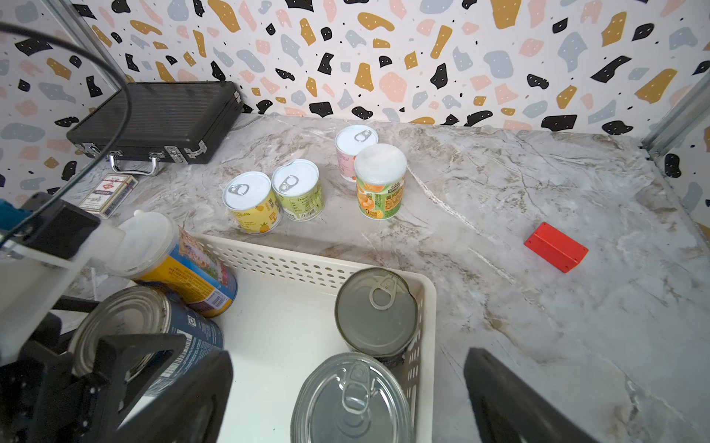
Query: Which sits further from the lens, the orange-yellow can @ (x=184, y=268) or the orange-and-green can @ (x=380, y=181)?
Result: orange-and-green can
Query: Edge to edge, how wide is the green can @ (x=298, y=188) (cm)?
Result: 7.0
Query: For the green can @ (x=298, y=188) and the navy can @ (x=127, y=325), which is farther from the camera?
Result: green can
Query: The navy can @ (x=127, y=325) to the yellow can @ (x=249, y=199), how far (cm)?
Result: 19.4
